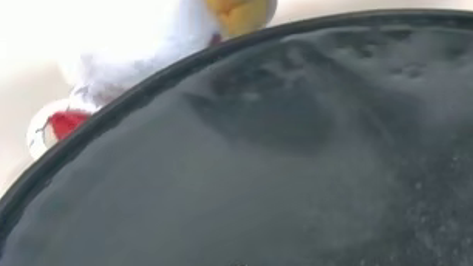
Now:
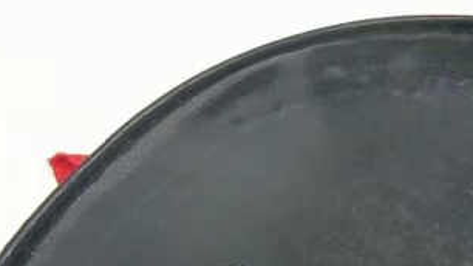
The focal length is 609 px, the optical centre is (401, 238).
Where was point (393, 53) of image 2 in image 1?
[395, 35]
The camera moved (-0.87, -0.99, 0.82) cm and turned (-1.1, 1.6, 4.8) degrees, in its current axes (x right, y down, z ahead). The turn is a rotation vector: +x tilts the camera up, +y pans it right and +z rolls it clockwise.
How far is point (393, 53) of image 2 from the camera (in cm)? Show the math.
Match in image 1: (395, 35)
Lens distortion: small
Without the rotation = (395, 35) rotated by (1.1, -1.6, -4.8) degrees = (360, 24)
Parallax in x = 360 − 393 = -33 px
Pixels from centre = 360 − 401 = -41 px
Depth = (focal length × move right − pixels from centre × move ahead) / parallax = (609 × (-0.87) − (-41) × 0.82) / (-33) = (-529.83 − (-33.62)) / (-33) = -496.21 / (-33) = 15.0 cm
